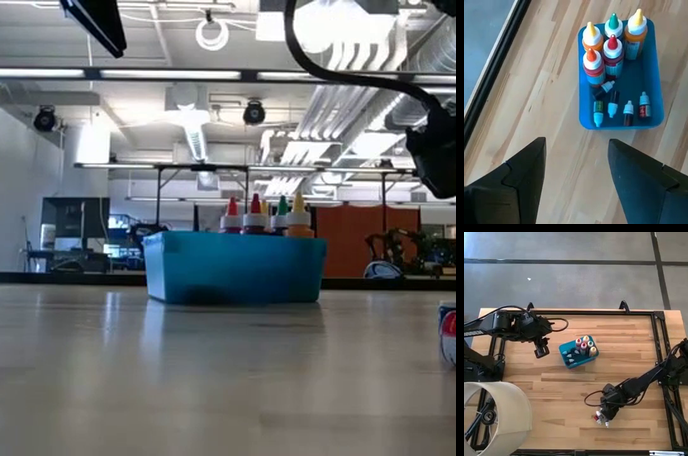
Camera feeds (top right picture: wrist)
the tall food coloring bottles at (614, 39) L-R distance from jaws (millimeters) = 63 right
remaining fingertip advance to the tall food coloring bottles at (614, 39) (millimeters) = 210
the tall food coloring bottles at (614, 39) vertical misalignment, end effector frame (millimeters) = 56 up
